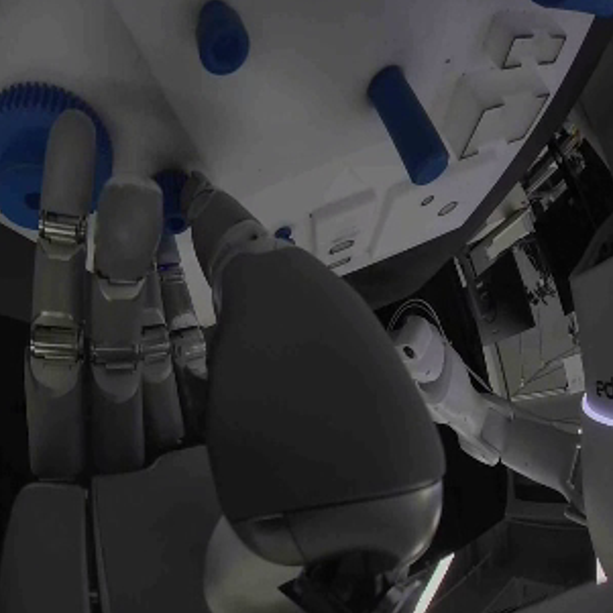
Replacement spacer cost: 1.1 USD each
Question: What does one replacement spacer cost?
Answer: 1.1 USD

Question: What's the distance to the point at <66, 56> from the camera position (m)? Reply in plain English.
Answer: 0.048 meters.

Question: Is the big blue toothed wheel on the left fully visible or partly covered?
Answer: Partly covered by a finger

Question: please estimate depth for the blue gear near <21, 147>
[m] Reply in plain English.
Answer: It's roughly 0.050 meters from the lens.

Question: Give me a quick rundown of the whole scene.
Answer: A grey robotic hand with jointed fingers is reaching toward a pale board fitted with blue pegs and a large blue toothed wheel. Part of a white robot arm shows on the right, with dark equipment and clutter behind it. The view looks tilted and fairly dim.

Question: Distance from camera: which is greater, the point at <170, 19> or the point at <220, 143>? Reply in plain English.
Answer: Looks like the point at <220, 143>.

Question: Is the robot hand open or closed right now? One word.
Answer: Open

